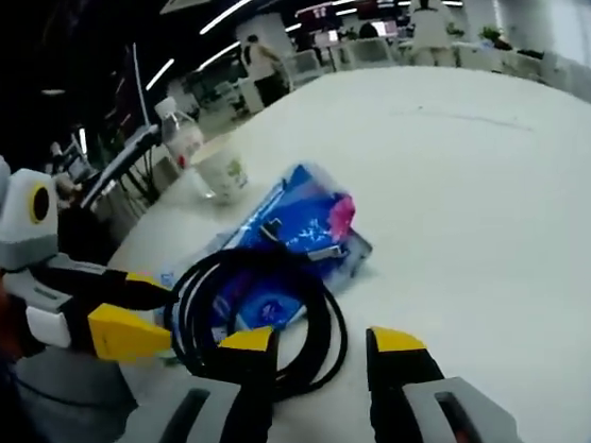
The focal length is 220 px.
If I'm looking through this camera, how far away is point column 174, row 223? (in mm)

347 millimetres

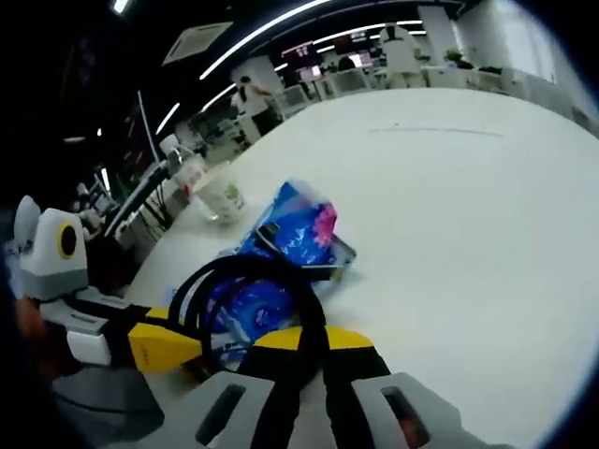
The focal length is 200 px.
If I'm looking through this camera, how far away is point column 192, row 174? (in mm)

279 millimetres

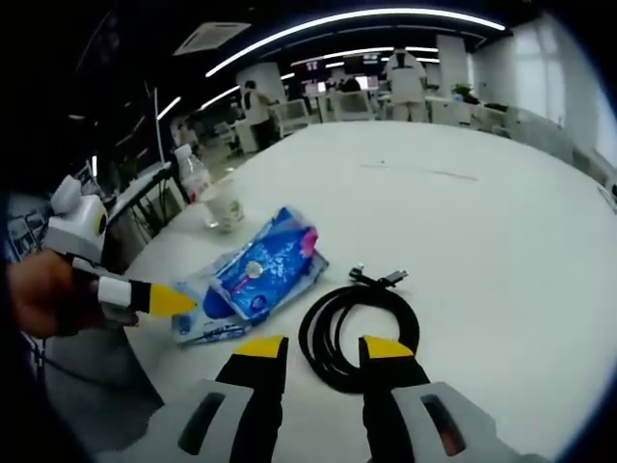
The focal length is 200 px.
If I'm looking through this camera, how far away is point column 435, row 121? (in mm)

2146 millimetres

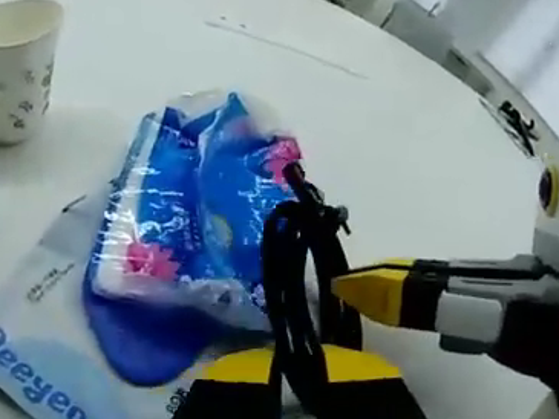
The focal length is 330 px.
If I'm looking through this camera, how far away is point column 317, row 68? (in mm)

452 millimetres

